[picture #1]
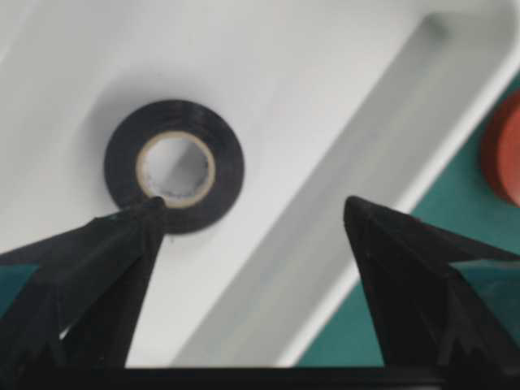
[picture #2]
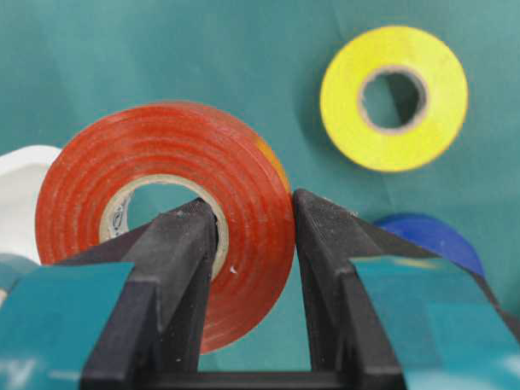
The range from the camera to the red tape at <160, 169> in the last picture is 0.142 meters.
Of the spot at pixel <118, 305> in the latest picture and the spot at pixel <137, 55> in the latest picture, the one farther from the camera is the spot at pixel <137, 55> in the latest picture.
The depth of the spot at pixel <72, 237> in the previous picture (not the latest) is 0.121 meters.
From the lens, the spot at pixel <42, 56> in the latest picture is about 0.321 meters away.
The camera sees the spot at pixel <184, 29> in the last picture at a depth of 0.310 meters.
